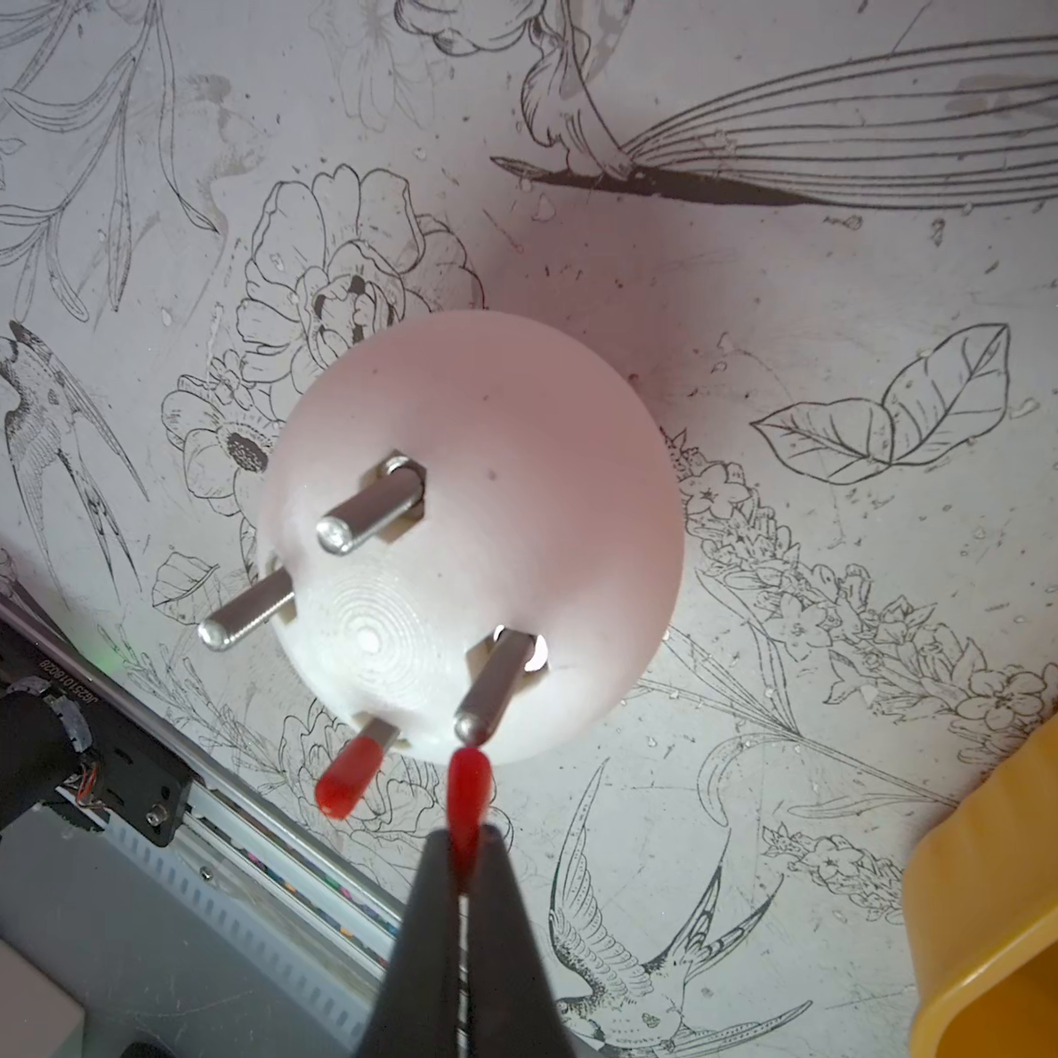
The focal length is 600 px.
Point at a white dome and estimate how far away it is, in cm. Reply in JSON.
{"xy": [480, 434], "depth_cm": 12.3}
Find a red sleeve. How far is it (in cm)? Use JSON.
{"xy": [351, 777], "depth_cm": 12.8}
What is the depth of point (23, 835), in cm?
47.7
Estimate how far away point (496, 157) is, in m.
0.199
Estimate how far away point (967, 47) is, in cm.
15.1
